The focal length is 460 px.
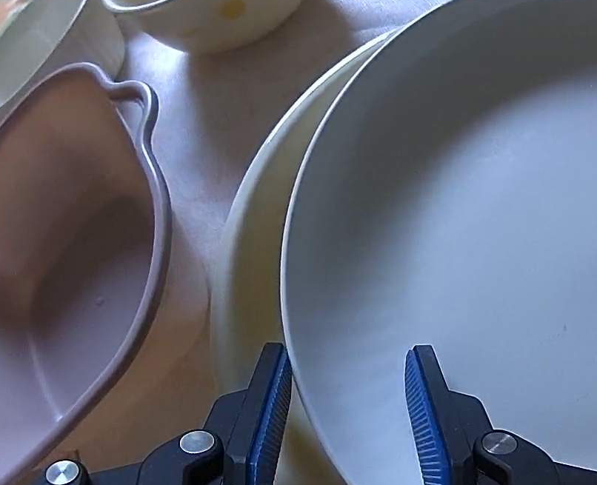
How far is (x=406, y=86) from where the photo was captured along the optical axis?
0.14 meters

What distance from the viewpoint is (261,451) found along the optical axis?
7.9cm

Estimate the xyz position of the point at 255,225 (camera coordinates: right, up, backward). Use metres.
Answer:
(-0.015, 0.006, -0.156)

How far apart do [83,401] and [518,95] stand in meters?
0.17

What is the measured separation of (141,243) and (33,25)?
0.728 ft

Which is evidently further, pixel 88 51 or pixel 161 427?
pixel 88 51

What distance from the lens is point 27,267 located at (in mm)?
238

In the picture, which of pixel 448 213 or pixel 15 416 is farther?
pixel 15 416

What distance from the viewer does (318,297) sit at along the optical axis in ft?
0.41

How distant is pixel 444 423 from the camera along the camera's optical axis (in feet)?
0.26

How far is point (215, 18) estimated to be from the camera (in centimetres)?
20.6

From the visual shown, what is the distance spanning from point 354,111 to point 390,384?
8.2 cm

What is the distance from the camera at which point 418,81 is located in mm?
142

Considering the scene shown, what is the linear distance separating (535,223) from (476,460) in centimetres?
8.6

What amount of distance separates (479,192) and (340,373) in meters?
0.07

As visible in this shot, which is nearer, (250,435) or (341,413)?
(250,435)

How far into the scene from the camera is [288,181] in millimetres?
159

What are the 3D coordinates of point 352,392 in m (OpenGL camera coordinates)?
(0.014, -0.040, -0.116)

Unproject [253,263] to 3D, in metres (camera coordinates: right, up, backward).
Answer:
(-0.015, -0.007, -0.152)

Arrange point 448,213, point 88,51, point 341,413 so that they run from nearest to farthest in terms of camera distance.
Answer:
1. point 341,413
2. point 448,213
3. point 88,51

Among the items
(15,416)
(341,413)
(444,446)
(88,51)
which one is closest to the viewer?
(444,446)

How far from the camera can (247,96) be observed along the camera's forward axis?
0.23m

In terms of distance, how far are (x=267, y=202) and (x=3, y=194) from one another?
0.533ft
